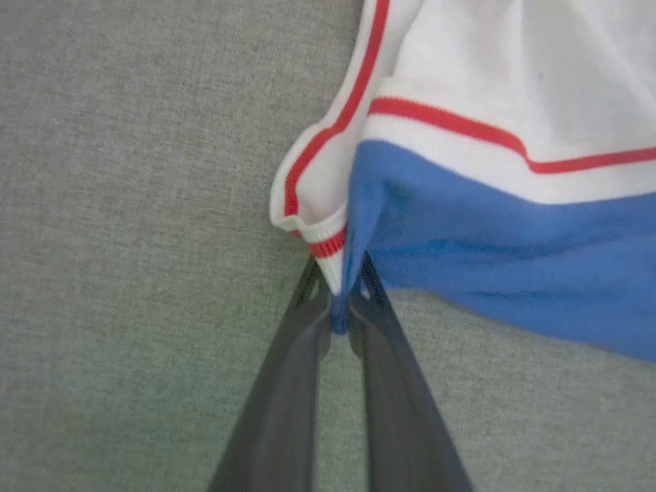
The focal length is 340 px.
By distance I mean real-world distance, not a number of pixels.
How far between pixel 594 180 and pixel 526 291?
46mm

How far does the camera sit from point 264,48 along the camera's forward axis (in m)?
0.112

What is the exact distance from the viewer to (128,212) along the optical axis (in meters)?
0.106

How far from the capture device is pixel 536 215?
0.337 feet

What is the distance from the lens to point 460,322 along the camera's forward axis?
11.3 centimetres

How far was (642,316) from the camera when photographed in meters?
0.114

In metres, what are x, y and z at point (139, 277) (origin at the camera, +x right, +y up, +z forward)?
(-0.060, -0.010, 0.105)

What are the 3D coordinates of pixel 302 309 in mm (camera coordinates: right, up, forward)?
(-6, -15, 81)

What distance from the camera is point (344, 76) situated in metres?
0.114

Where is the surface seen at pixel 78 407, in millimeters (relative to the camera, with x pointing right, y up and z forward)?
(-79, -51, 104)

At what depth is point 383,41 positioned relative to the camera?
11.1 cm

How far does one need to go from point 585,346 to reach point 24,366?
7.45 inches

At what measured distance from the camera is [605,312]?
11.3cm

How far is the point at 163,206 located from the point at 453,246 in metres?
0.094

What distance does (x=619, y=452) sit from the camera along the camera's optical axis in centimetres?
12.2

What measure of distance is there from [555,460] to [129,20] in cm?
21.9

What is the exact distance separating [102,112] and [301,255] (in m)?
0.082

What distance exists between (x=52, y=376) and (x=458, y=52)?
17.1cm
